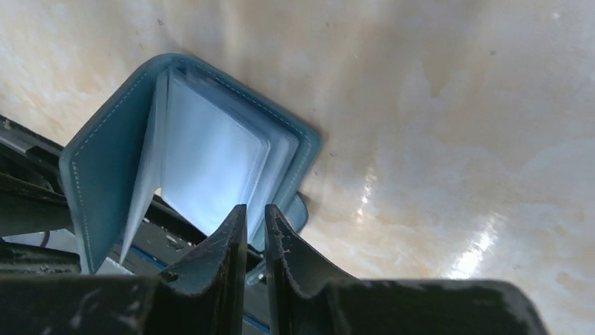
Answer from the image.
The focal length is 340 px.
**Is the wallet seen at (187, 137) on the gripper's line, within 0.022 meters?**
No.

